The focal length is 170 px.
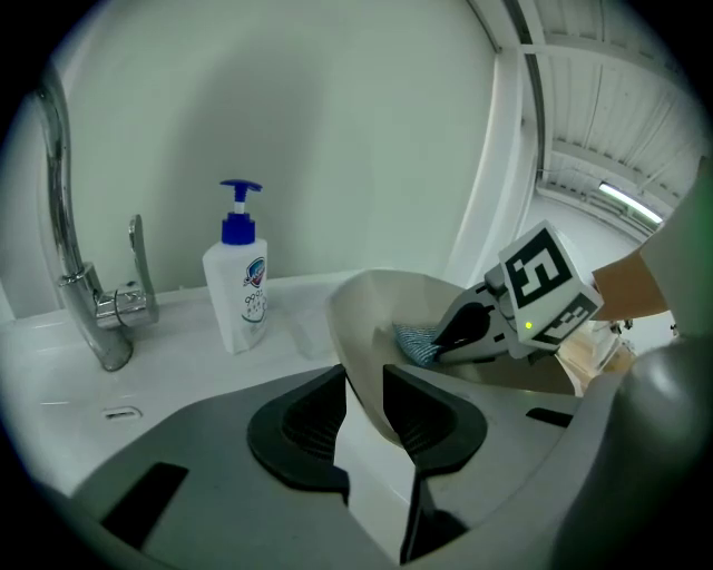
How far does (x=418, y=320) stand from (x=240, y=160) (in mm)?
435

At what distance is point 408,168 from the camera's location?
44.9 centimetres

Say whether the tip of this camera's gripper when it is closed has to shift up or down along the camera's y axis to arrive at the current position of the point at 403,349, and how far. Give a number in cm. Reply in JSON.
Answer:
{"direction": "down", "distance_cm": 4.1}

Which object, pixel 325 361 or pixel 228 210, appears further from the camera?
pixel 228 210

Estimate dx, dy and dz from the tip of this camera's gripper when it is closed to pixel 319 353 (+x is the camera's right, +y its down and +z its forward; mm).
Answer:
(-60, 37, 98)

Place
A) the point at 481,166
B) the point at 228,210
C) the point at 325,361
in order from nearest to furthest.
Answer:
the point at 325,361, the point at 228,210, the point at 481,166

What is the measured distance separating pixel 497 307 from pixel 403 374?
14.3 centimetres

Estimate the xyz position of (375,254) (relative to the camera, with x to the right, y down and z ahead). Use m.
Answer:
(0.053, -0.096, 0.533)

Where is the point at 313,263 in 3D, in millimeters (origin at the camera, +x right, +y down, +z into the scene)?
(-114, -53, 410)

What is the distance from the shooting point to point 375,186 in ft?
1.363

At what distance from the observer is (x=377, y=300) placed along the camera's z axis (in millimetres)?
263

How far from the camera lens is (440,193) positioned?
0.600 meters

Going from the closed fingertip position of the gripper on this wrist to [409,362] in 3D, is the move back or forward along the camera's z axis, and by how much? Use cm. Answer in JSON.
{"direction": "forward", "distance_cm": 10.8}

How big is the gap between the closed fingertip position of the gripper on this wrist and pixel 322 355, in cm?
11.8

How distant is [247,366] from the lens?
0.510 feet

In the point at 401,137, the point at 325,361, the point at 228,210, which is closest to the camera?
the point at 325,361

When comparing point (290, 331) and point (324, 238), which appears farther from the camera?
point (324, 238)

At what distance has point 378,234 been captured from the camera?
0.501 meters

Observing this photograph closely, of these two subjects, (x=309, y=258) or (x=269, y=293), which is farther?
(x=309, y=258)

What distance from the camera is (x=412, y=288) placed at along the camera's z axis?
1.005 ft

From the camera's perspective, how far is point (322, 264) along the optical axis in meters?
0.427

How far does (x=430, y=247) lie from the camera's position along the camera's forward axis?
0.726m

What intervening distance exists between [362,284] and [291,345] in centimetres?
12.7

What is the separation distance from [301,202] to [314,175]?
2.53 inches

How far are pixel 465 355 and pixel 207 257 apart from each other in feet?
0.899

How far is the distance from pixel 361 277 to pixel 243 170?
28.8 centimetres

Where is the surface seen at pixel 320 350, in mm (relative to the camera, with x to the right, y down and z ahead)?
(-52, 88, 214)
